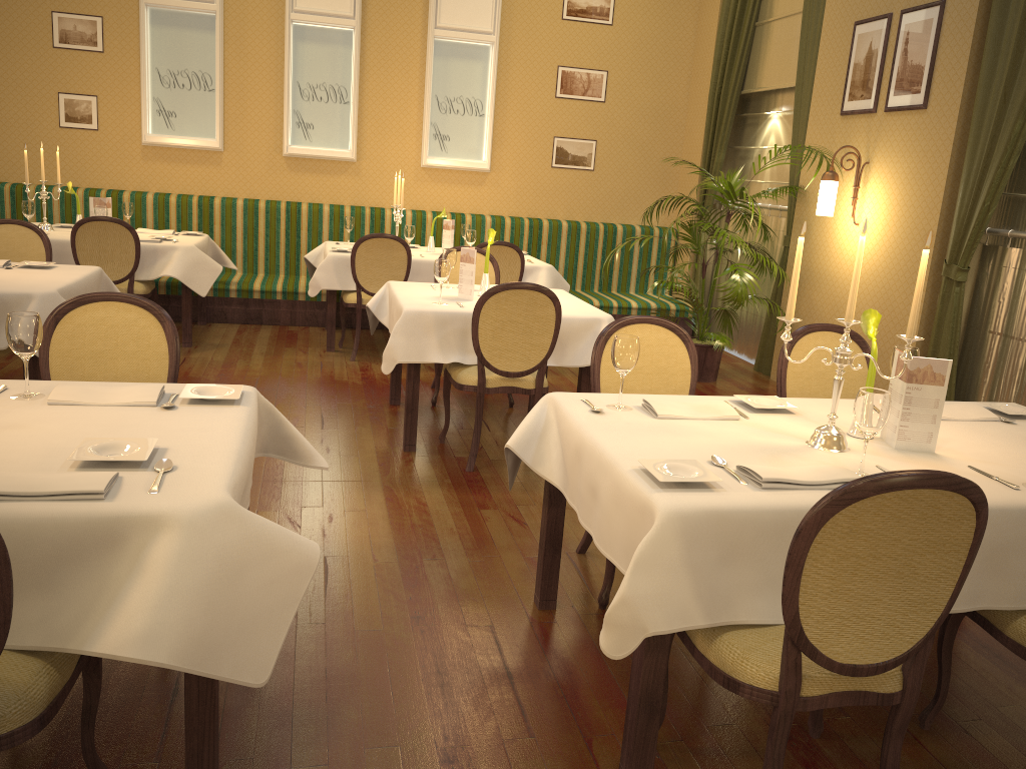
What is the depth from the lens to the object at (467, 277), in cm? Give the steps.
Edges: (468, 246), (465, 300)
Real size parallel to the image plane: about 29.4 cm
Size in the image = sqrt((468 - 465)^2 + (300 - 246)^2) = 54 px
Focal length: about 890 px
Depth = focal length * real size / size in the image = 890 * 29.4 / 54 = 484.6 cm
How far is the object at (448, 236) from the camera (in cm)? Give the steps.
Edges: (448, 219), (448, 249)
Real size parallel to the image plane: about 24.2 cm
Size in the image = 249 - 219 = 30 px
Depth = focal length * real size / size in the image = 890 * 24.2 / 30 = 717.9 cm
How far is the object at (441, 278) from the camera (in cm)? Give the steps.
Edges: (449, 256), (437, 302)
Real size parallel to the image plane: about 24.2 cm
Size in the image = sqrt((449 - 437)^2 + (302 - 256)^2) = 48 px
Depth = focal length * real size / size in the image = 890 * 24.2 / 48 = 448.7 cm
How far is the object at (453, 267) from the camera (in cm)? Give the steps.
Edges: (452, 247), (454, 284)
Real size parallel to the image plane: about 21.7 cm
Size in the image = sqrt((454 - 452)^2 + (284 - 247)^2) = 37 px
Depth = focal length * real size / size in the image = 890 * 21.7 / 37 = 522.0 cm
